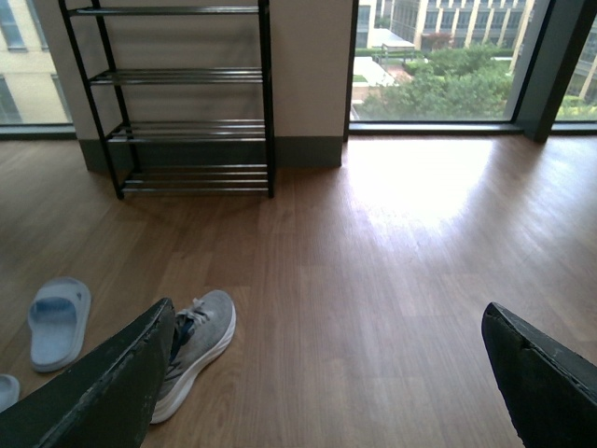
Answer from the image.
**Question:** Need depth of the point at x=470, y=147 from the camera. (in centimetres)
**Answer:** 153.5

**Question:** In terms of distance from the camera, by what margin does the point at x=503, y=134 exceed the point at x=28, y=338? (in centimetres)
**Answer:** 94.6

**Question:** What's the distance to the point at x=148, y=239 from the camera position? (in centimetres)
**Answer:** 97.8

**Question:** Tell me the distance between the point at x=28, y=338 and the point at x=109, y=225. (in centimetres)
**Answer:** 39.1

**Question:** Say which is more distant from the camera: the point at x=27, y=148 or the point at x=482, y=238.
**Answer:** point at x=27, y=148

